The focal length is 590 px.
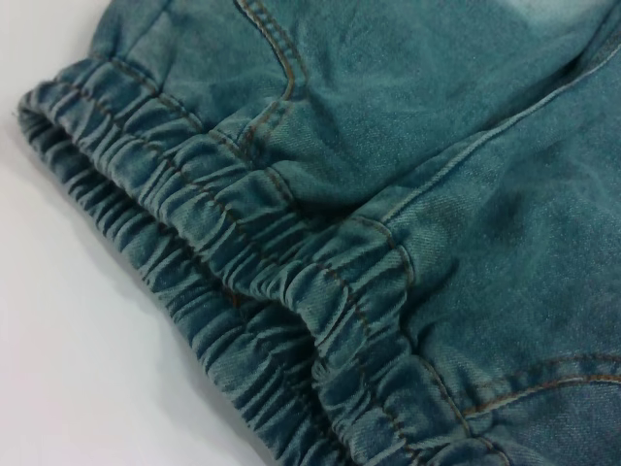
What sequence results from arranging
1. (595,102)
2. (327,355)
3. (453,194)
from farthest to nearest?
1. (595,102)
2. (453,194)
3. (327,355)

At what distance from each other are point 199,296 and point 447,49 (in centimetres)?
18.6

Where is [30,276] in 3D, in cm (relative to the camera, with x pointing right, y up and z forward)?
(-10.4, -1.5, 22.7)

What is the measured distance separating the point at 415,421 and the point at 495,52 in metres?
0.205

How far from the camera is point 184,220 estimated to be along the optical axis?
224mm

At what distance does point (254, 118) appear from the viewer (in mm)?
254

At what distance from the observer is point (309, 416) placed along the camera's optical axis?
0.711ft

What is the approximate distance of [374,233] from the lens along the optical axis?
0.227 meters

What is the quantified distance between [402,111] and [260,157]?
75 mm

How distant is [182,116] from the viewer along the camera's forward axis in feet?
0.813

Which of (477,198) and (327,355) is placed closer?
(327,355)

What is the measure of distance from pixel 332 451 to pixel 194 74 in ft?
0.546

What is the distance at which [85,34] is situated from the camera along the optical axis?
10.46 inches

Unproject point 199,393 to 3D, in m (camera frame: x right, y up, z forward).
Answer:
(-0.039, -0.059, 0.222)

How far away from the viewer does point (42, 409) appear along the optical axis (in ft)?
0.685

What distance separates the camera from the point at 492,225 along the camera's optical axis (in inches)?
10.15

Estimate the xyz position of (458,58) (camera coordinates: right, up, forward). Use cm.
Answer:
(8.0, 9.2, 30.8)

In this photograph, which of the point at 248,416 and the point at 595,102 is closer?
the point at 248,416

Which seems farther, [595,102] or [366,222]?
[595,102]

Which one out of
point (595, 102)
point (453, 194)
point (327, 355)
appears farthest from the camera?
point (595, 102)

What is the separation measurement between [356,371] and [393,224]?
5.8 cm

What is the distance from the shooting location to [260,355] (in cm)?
21.9

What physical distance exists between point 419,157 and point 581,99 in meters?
0.105
